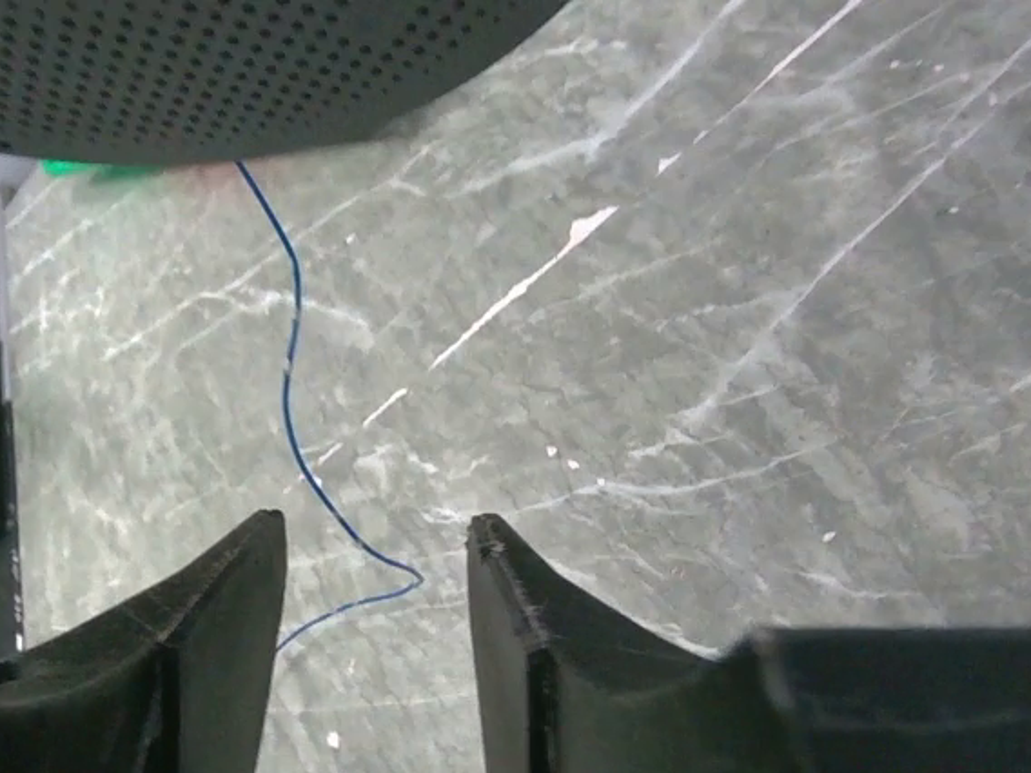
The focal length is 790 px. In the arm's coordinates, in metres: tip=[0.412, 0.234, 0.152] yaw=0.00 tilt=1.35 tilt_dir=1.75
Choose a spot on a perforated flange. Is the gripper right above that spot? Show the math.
Perforated flange: pixel (158, 100)
Spot straight below the gripper: (658, 630)
Gap right in the image: about -0.016 m
Gap up in the image: about 0.078 m
Image right, in the arm's axes = (cos(yaw), sin(yaw)) = (cos(0.00), sin(0.00)) = (1.000, 0.000)
Image up, in the arm's axes = (-sin(yaw), cos(yaw)) = (0.000, 1.000)
Move = gap right * image right + gap up * image up = -0.016 * (1.000, 0.000) + 0.078 * (0.000, 1.000) = (-0.016, 0.078) m
New position = tip + move = (0.412, 0.234) + (-0.016, 0.078) = (0.396, 0.312) m
Distance to move = sqrt((-0.016)^2 + 0.078^2) = 0.080 m
Lined up (within 0.02 m)? 0.080 >= 0.02, so no
